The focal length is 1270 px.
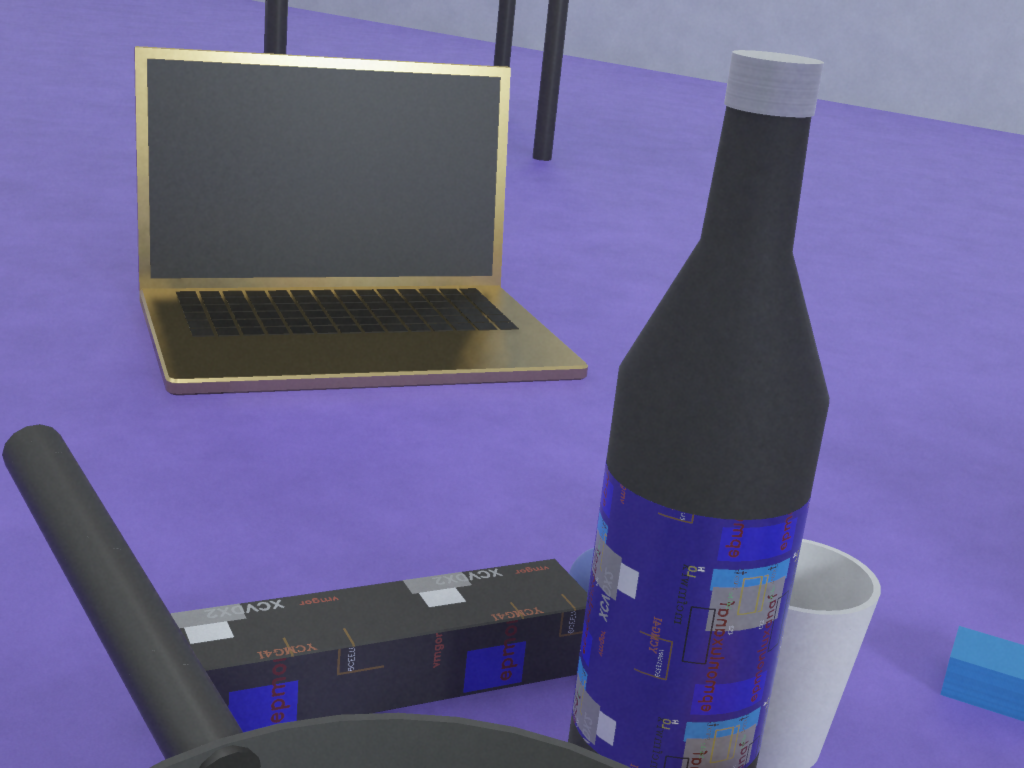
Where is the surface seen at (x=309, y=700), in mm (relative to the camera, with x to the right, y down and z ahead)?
(-87, 135, 545)

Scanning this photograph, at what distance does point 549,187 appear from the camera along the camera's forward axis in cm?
164.9

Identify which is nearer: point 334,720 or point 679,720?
point 334,720

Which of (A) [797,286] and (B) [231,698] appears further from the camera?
(B) [231,698]

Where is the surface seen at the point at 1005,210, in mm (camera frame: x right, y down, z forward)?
(701, -246, 1808)

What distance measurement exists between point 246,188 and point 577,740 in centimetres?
68.7

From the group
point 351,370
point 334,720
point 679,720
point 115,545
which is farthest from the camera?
point 351,370

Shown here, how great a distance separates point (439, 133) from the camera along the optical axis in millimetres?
1113

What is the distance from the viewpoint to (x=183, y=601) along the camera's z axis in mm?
633

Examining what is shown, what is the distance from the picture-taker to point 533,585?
1.990ft

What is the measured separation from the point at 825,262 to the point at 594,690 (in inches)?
40.08

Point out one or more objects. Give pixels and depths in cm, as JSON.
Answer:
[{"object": "laptop", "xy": [327, 225], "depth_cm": 109.6}, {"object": "box", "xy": [390, 642], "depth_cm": 55.2}]

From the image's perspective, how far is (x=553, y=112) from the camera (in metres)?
1.796

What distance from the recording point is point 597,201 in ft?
5.243

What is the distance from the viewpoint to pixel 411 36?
319.3 centimetres

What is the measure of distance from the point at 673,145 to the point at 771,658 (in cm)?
165.6

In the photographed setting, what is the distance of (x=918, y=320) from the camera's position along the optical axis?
1236mm

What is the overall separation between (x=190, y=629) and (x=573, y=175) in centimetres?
127.6
